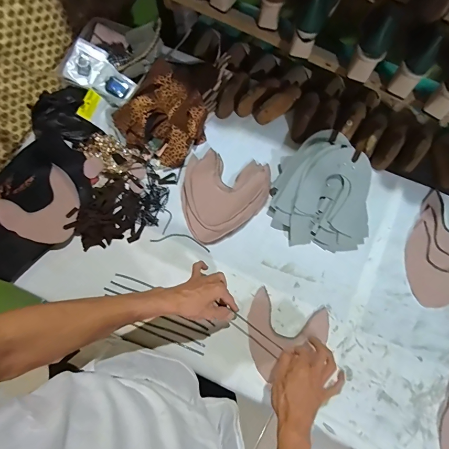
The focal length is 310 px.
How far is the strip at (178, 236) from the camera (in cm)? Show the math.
Endpoints: (150, 239), (209, 250)
True span ≈ 13.4 cm
Span in pixels = √((209 - 150)² + (250 - 239)²) = 60 px
Distance = focal length × true span / span in pixels = 310 × 13.4 / 60 = 69.2 cm
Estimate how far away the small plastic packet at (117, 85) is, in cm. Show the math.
Endpoints: (98, 74), (129, 98)
True span ≈ 9.4 cm
Span in pixels = √((129 - 98)² + (98 - 74)²) = 39 px
Distance = focal length × true span / span in pixels = 310 × 9.4 / 39 = 74.7 cm
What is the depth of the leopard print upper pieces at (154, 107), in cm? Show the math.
Endpoints: (186, 69), (126, 143)
True span ≈ 22.2 cm
Span in pixels = √((186 - 126)² + (143 - 69)²) = 95 px
Distance = focal length × true span / span in pixels = 310 × 22.2 / 95 = 72.4 cm
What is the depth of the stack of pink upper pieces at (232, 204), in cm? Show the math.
Endpoints: (210, 148), (210, 244)
True span ≈ 21.7 cm
Span in pixels = 244 - 148 = 96 px
Distance = focal length × true span / span in pixels = 310 × 21.7 / 96 = 70.1 cm
